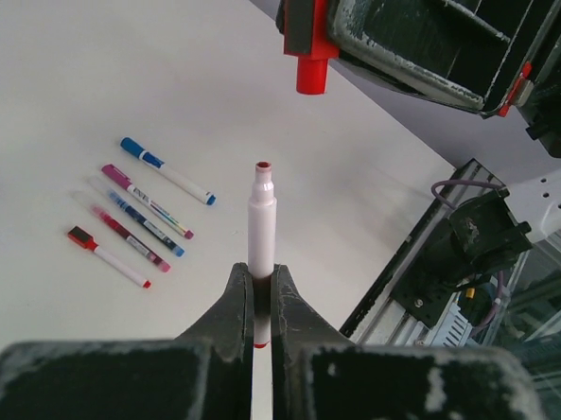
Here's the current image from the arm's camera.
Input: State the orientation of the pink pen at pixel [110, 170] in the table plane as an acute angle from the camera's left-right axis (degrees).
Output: 33
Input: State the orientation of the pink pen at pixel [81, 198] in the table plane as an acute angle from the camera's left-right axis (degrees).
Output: 34
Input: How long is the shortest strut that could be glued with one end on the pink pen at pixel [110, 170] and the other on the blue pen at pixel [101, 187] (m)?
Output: 0.01
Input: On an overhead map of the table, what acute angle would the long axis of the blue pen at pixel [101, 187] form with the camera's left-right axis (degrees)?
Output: 35
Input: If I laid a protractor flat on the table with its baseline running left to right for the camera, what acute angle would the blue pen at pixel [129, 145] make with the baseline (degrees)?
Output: 28
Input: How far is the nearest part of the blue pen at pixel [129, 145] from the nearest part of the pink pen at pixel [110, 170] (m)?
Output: 0.03
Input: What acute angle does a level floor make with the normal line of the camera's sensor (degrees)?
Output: 50
